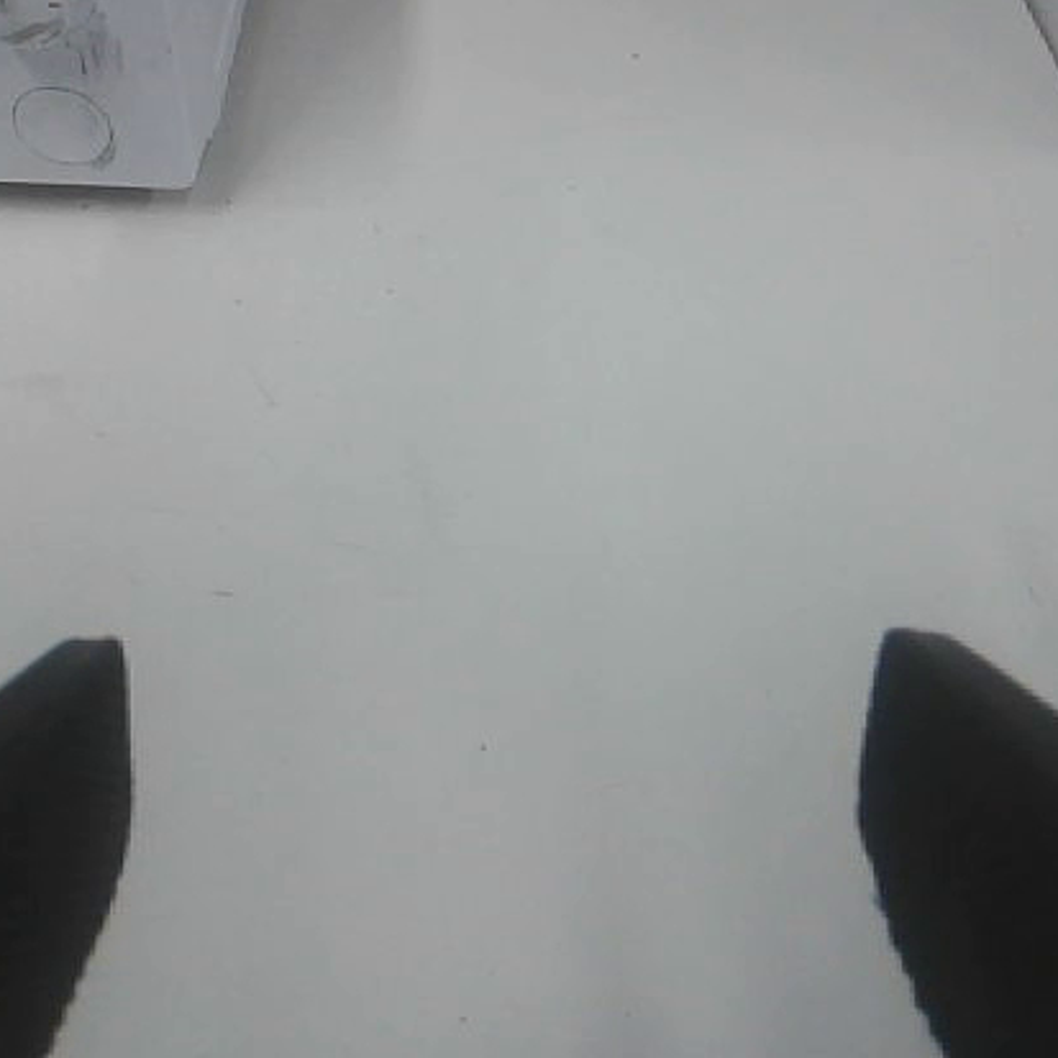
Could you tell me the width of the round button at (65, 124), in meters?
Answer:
0.036m
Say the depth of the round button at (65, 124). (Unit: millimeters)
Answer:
488mm
